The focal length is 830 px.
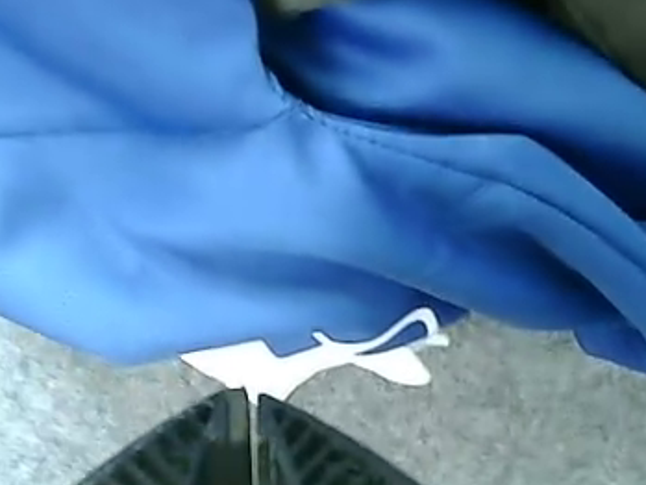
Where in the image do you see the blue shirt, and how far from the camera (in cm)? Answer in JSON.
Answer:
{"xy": [173, 160], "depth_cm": 16.3}

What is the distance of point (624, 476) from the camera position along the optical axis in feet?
0.827

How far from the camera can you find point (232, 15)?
0.146m

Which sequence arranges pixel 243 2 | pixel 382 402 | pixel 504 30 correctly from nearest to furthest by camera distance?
pixel 243 2, pixel 504 30, pixel 382 402

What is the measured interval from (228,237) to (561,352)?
130mm

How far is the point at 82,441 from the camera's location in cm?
27.6

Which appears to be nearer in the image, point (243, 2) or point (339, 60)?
point (243, 2)

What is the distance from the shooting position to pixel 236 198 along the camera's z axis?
6.25 inches

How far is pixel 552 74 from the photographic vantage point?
0.554 feet

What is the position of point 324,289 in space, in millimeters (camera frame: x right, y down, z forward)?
(0, 10, 170)

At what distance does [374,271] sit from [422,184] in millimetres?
19

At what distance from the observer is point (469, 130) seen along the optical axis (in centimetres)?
17.0

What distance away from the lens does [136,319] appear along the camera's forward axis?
17.7 centimetres

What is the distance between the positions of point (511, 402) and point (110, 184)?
143mm

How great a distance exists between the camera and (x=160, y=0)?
5.65 inches

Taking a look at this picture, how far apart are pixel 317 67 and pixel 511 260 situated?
0.179 ft

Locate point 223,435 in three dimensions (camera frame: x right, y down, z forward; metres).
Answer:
(-0.015, 0.028, 0.120)

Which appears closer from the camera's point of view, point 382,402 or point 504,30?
point 504,30
